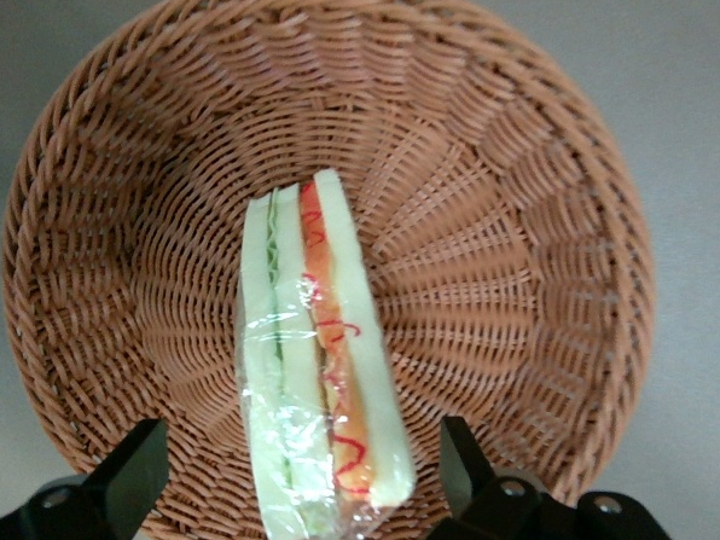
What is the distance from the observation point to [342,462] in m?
0.17

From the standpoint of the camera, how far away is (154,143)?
0.765 feet

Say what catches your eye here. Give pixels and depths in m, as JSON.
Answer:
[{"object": "sandwich", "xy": [318, 373], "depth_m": 0.178}, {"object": "basket", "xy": [516, 215], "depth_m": 0.232}]

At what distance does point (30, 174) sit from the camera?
210 mm

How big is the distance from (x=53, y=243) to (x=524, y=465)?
0.832 feet

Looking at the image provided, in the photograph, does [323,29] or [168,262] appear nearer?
[323,29]

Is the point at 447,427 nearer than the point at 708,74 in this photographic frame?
Yes

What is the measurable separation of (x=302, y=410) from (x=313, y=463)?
0.064 ft

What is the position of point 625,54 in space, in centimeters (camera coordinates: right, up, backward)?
(12.4, 10.1, -21.8)

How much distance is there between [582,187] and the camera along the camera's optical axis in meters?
0.19

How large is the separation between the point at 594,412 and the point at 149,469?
0.592ft

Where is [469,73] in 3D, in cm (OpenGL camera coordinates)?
(4.4, 8.0, -19.0)

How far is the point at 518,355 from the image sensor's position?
24.8 centimetres

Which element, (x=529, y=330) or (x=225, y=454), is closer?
(x=529, y=330)

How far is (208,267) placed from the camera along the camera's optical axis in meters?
0.25

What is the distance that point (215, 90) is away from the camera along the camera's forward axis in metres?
0.22

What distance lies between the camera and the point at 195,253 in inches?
9.86

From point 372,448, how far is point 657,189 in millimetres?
185
